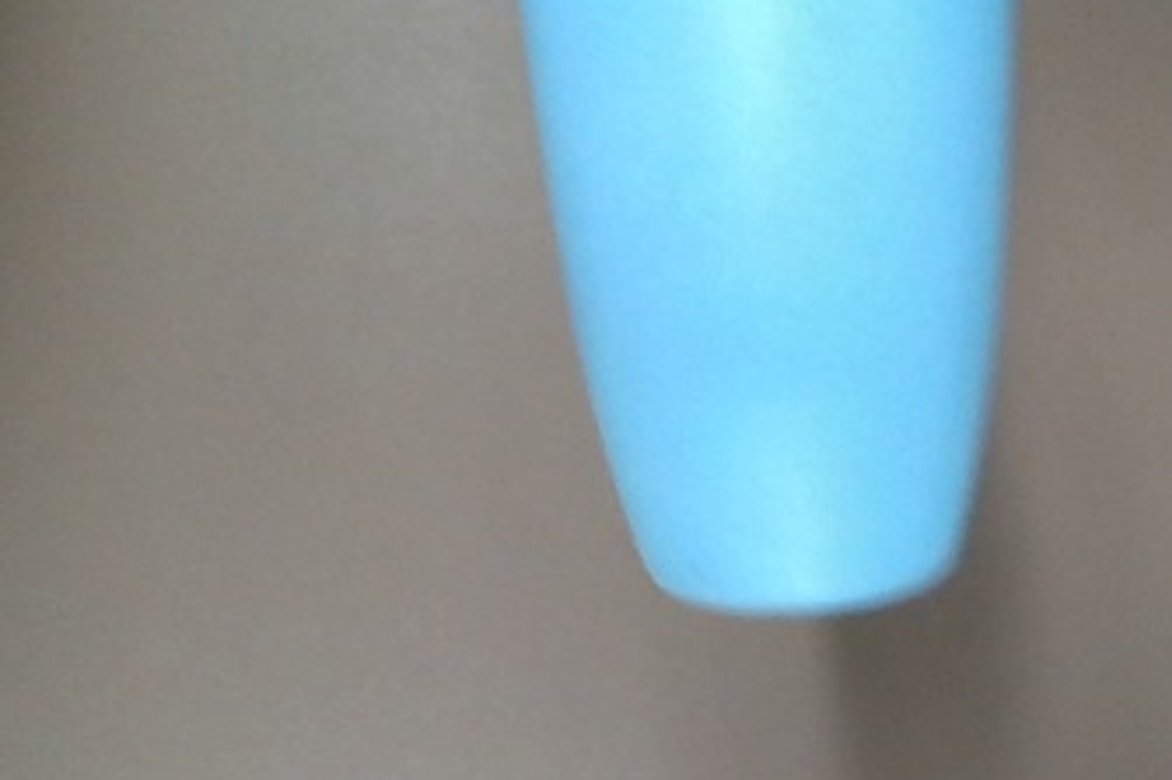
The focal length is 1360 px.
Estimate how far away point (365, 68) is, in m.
0.647
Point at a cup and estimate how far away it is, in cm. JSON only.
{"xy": [778, 236], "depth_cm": 25.6}
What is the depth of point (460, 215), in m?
0.621
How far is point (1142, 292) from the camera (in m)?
0.632
